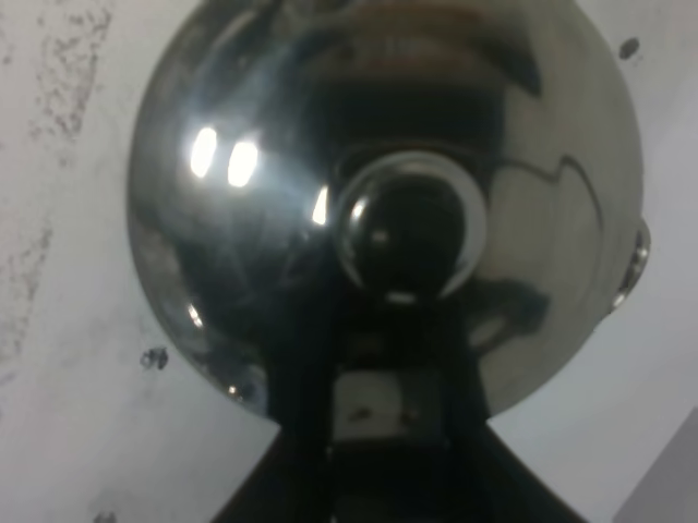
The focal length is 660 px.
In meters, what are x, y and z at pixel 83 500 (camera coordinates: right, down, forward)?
(-0.034, 0.030, 0.086)

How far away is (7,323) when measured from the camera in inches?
8.69

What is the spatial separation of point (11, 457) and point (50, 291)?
7.5cm

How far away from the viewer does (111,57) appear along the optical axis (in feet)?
0.622

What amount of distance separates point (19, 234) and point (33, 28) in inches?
2.48

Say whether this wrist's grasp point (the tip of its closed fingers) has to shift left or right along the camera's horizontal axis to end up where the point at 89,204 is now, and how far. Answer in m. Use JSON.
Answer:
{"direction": "left", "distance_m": 0.084}

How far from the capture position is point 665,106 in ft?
0.906

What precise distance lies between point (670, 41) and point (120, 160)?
0.208 meters

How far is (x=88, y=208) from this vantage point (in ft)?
0.688

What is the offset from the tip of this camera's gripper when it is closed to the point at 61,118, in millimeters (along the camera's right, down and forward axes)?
(-86, -72, 73)

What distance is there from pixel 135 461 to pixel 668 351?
13.69 inches

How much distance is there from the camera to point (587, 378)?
364 mm

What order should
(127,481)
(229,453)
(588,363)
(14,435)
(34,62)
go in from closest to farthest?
(127,481), (34,62), (14,435), (229,453), (588,363)

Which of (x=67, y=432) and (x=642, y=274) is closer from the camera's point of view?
(x=67, y=432)

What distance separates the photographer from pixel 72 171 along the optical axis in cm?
20.2

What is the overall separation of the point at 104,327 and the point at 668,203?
249 mm

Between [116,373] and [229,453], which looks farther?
[229,453]

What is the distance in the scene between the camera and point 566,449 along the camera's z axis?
0.397 metres

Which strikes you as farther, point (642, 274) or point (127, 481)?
point (642, 274)

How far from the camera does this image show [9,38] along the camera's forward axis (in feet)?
0.585

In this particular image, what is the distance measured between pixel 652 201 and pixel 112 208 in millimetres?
232

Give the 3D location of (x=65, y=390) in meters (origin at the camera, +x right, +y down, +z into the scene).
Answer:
(-0.103, 0.046, 0.243)

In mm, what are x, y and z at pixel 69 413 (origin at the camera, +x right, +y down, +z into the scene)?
(-105, 56, 249)

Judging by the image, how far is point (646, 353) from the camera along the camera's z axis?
371 mm

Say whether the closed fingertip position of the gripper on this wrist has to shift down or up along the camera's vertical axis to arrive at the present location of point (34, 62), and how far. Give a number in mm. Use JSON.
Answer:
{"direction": "up", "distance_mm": 85}

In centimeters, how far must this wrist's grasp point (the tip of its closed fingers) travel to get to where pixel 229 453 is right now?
18.8

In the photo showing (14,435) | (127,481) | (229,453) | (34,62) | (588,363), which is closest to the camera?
(127,481)
